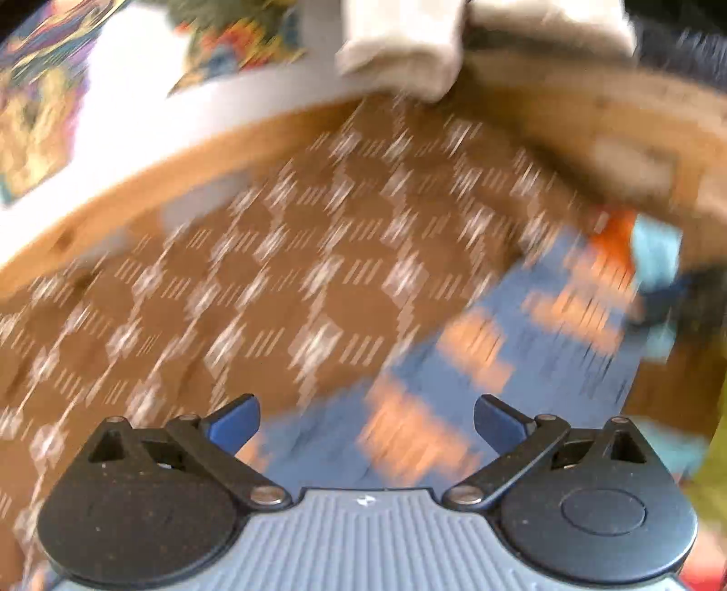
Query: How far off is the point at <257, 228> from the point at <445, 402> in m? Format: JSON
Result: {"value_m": 0.288}
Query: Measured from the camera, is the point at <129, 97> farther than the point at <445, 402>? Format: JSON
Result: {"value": true}
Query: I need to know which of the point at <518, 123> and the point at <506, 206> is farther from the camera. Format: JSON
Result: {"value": "point at <518, 123>"}
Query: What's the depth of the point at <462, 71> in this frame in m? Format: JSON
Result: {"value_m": 0.384}
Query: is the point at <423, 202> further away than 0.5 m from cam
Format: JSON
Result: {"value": false}
